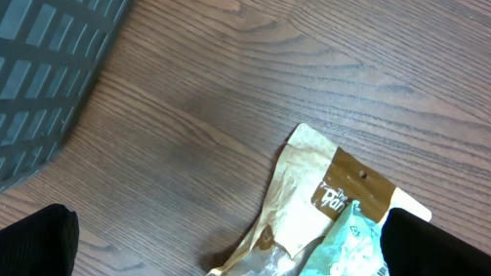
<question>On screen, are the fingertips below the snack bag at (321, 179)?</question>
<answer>yes</answer>
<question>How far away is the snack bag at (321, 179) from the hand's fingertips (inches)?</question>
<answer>9.3 inches</answer>
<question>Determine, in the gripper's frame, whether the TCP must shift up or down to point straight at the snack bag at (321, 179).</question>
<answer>down</answer>
